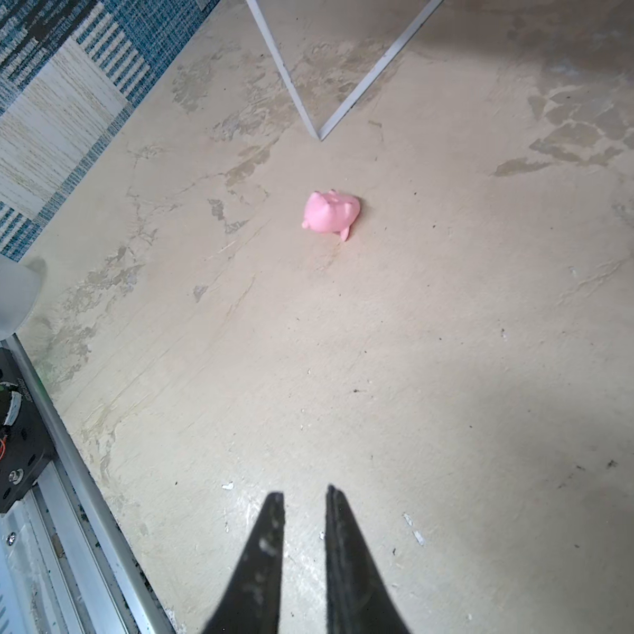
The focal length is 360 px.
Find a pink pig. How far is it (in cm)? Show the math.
Location: (329, 212)
Endpoints: (306, 204), (354, 220)
Size in the image = sqrt((354 - 306)**2 + (220 - 204)**2) = 51 px
Actual size ~ 3.9 cm
Distance = focal length * actual size / size in the image = 360 * 3.9 / 51 = 27.5 cm
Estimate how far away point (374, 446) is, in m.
0.22
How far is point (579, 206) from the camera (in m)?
0.23
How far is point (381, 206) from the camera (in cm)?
29.1
